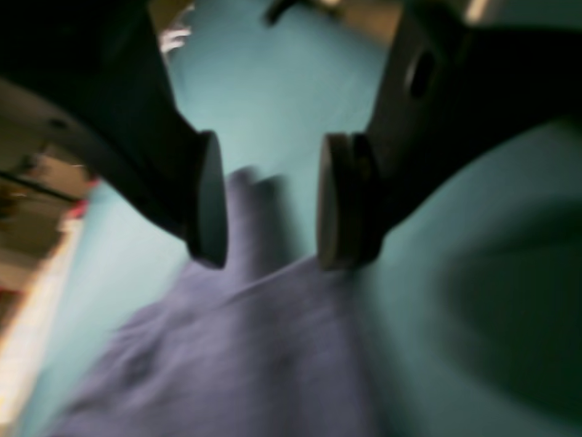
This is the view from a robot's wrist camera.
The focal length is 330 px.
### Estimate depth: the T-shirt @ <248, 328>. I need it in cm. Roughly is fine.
~18 cm

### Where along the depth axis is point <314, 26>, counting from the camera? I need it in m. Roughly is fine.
~0.27 m

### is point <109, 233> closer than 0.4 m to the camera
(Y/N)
N

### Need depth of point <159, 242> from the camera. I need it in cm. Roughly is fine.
~35 cm

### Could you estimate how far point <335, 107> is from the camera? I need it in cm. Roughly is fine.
~20 cm

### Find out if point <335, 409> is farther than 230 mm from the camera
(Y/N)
N

